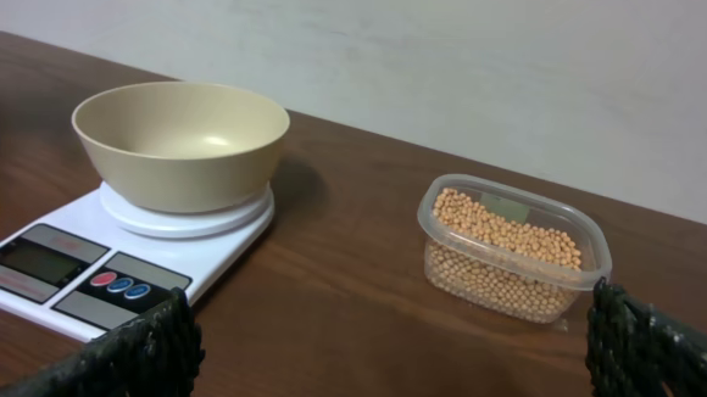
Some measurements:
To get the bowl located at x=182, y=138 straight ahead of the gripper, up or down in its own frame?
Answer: down
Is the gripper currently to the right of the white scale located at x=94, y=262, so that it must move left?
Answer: yes
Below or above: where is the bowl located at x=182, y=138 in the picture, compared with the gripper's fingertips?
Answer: above
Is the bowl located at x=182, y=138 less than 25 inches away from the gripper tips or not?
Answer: yes
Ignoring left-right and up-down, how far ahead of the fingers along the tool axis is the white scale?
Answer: 6.6 inches
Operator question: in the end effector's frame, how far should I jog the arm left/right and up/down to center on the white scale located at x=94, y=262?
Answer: left: 8.5 inches / down: 3.9 inches
